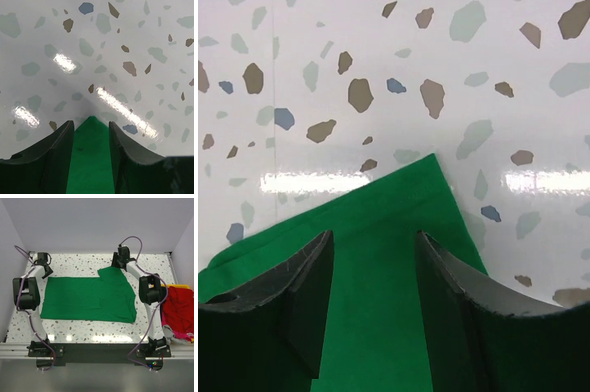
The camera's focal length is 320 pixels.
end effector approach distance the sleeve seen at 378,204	0.032 m.
